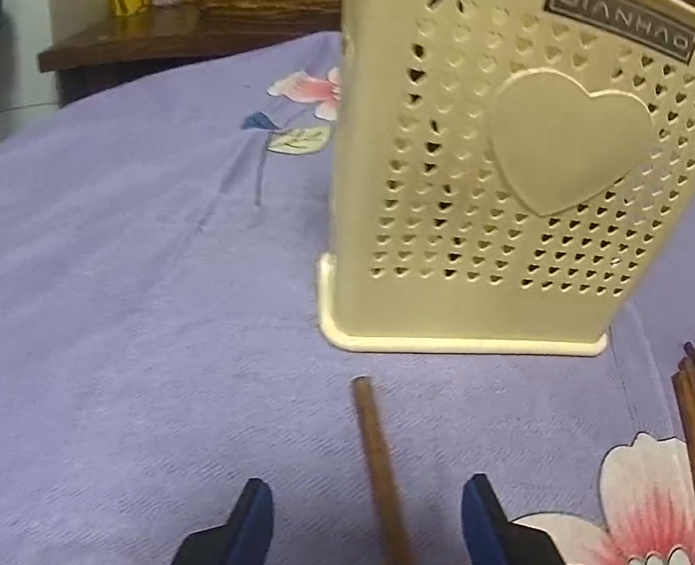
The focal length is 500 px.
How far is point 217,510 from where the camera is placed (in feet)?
0.45

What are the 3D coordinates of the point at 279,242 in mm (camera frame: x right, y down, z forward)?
(-33, -20, 241)

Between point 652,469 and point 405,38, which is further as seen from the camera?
point 652,469

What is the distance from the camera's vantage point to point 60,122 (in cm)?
34.8

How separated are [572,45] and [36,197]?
0.29 metres

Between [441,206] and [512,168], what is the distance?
2.7 cm

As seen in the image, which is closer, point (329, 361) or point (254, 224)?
point (329, 361)

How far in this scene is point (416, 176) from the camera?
145mm

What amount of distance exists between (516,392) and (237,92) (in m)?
0.34

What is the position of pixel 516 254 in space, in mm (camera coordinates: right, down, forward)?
(59, -11, 167)

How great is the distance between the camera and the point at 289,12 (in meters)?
0.69

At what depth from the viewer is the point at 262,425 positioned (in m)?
0.16

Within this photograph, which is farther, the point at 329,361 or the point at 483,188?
the point at 329,361

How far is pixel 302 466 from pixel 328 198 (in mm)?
165

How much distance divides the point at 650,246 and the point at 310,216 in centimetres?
16.7

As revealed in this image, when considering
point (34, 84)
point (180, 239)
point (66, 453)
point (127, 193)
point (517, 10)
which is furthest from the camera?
point (34, 84)

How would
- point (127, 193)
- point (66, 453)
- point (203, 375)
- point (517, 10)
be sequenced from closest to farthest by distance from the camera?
1. point (517, 10)
2. point (66, 453)
3. point (203, 375)
4. point (127, 193)

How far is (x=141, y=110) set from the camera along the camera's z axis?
0.37m

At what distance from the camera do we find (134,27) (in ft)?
2.38

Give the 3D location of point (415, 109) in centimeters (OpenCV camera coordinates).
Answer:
(1.8, -4.8, 13.0)

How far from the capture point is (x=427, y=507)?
14.4 cm

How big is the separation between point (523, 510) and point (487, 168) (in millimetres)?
112

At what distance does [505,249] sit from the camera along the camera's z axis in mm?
169
